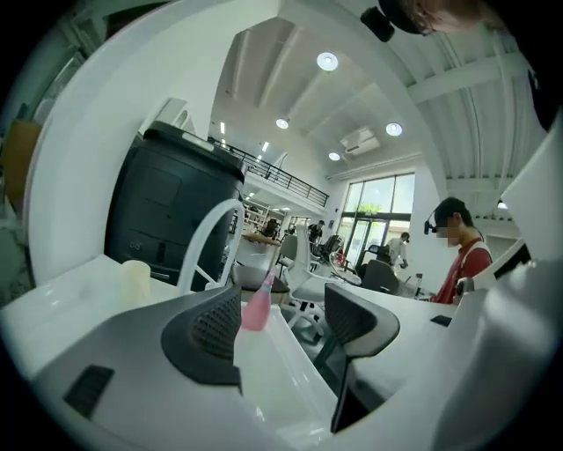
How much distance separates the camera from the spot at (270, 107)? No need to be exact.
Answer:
I'd say 15 feet.
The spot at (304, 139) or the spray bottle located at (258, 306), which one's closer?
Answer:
The spray bottle located at (258, 306) is closer.
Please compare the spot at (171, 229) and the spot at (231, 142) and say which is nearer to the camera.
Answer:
The nearer one is the spot at (171, 229).
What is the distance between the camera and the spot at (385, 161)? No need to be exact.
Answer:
The camera is 13 feet from the spot at (385, 161).
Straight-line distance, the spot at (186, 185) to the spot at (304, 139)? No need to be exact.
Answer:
Straight line: 22 feet.
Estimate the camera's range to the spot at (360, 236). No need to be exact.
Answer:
Around 17 feet.
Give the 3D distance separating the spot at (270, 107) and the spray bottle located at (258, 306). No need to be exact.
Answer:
The distance is about 22 feet.
